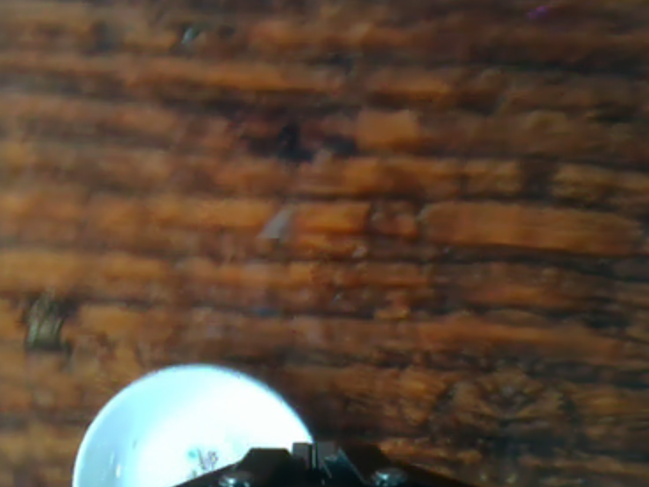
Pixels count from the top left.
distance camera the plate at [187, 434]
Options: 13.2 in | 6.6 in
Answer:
13.2 in
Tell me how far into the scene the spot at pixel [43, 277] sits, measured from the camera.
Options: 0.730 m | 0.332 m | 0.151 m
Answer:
0.332 m
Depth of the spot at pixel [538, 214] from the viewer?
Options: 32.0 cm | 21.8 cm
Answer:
32.0 cm
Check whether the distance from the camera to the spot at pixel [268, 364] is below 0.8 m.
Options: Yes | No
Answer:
Yes
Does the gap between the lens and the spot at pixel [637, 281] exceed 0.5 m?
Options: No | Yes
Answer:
No
